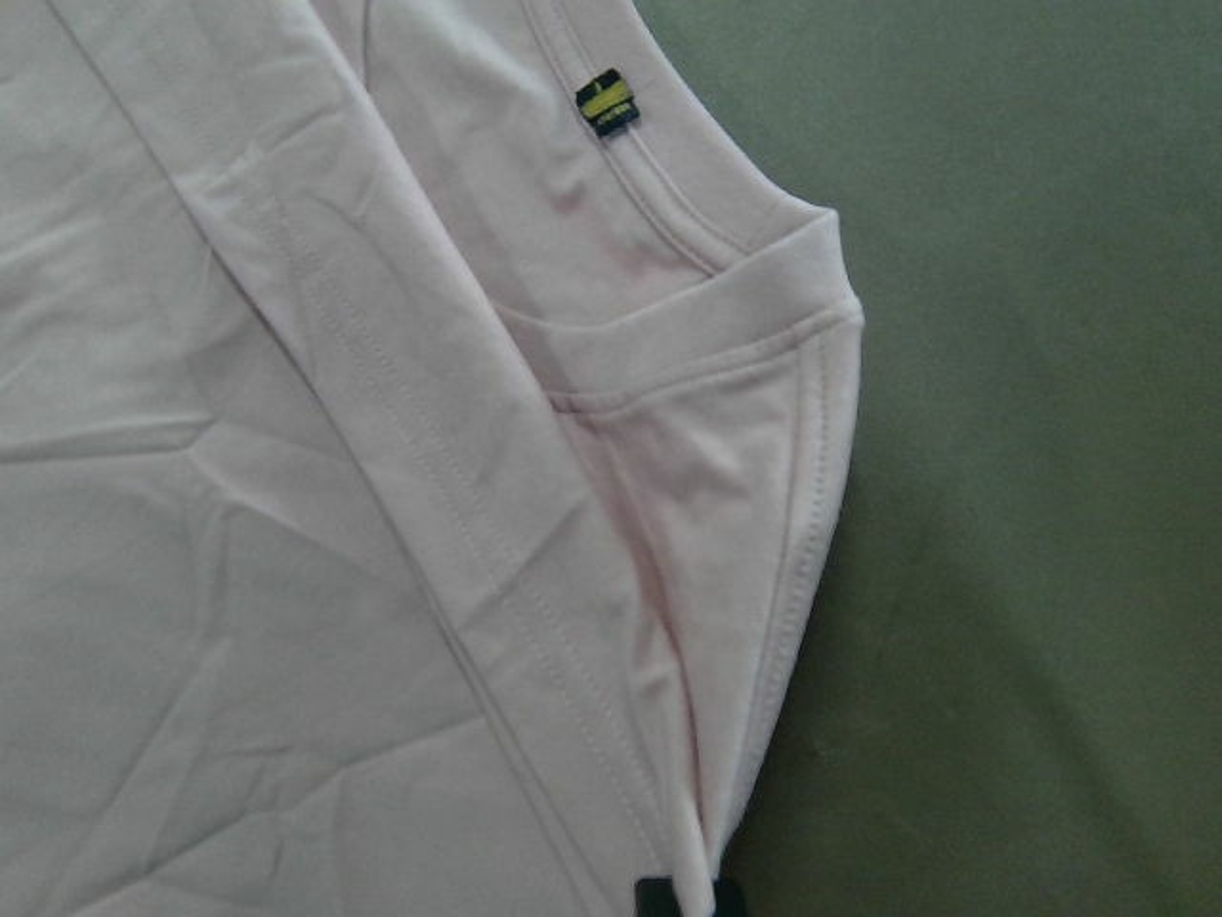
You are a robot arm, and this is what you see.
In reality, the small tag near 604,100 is 1.3 cm wide.
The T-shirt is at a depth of 21.3 cm.
